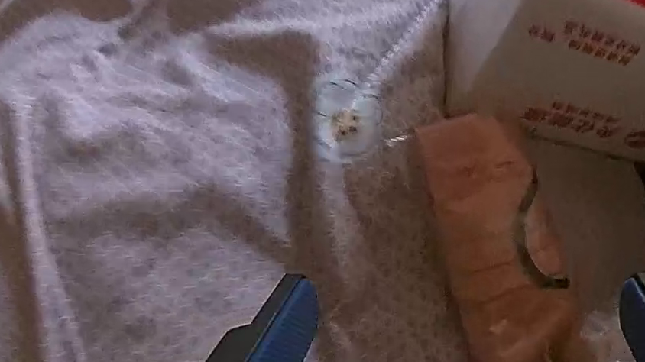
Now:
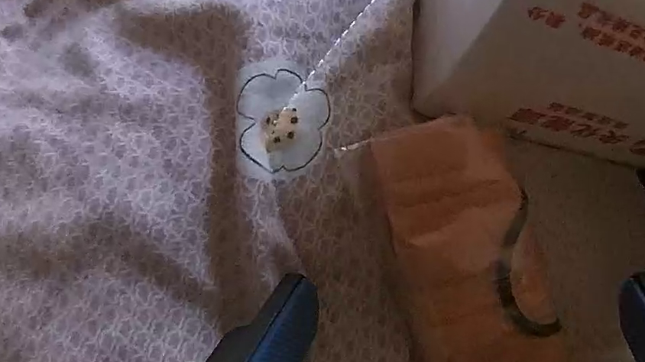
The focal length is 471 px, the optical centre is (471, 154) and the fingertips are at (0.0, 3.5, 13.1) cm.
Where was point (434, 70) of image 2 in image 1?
[461, 80]
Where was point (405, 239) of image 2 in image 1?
[443, 206]
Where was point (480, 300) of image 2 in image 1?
[502, 257]
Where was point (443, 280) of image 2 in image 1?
[473, 239]
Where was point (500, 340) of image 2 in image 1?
[520, 291]
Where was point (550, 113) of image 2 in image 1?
[554, 111]
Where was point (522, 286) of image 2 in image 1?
[536, 246]
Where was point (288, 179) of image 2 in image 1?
[352, 162]
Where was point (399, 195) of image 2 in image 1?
[438, 170]
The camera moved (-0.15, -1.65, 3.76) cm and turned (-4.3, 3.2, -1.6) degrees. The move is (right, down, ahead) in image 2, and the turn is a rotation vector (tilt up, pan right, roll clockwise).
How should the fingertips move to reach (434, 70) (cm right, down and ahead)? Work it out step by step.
Same point in image 1: (461, 80)
Lens distortion: small
Without the rotation = (461, 80) rotated by (4.3, -3.2, 1.6) degrees = (437, 42)
Parallax in y = 42 − 70 = -28 px
Pixels from centre = 42 − 154 = -112 px
Depth = (focal length × move down − pixels from centre × move ahead) / parallax = (471 × (-1.65) − (-112) × 3.76) / (-28) = (-777.15 − (-421.12)) / (-28) = -356.03 / (-28) = 12.7 cm
Right of the camera = (x − centre x) × depth / focal length = (434 − 471) × 12.7 / 471 = -1.0 cm
Down from the camera = (y − centre y) × depth / focal length = (70 − 154) × 12.7 / 471 = -2.3 cm
From the fingertips = (right, down, depth) − fingertips = (-1.0, -2.3, 12.7) − (0.0, 3.5, 13.1) = (-1.0, -5.8, -0.4) cm
Between the fingers? no
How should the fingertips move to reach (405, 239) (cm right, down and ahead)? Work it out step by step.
Same point in image 1: (443, 206)
Lens distortion: small
Without the rotation = (443, 206) rotated by (4.3, -3.2, 1.6) degrees = (416, 169)
Parallax in y = 169 − 239 = -70 px
Pixels from centre = 169 − 154 = 15 px
Depth = (focal length × move down − pixels from centre × move ahead) / parallax = (471 × (-1.65) − 15 × 3.76) / (-70) = (-777.15 − 56.4) / (-70) = -833.55 / (-70) = 11.9 cm
Right of the camera = (x − centre x) × depth / focal length = (405 − 471) × 11.9 / 471 = -1.7 cm
Down from the camera = (y − centre y) × depth / focal length = (239 − 154) × 11.9 / 471 = 2.1 cm
From the fingertips = (right, down, depth) − fingertips = (-1.7, 2.1, 11.9) − (0.0, 3.5, 13.1) = (-1.7, -1.4, -1.2) cm
Between the fingers? maybe
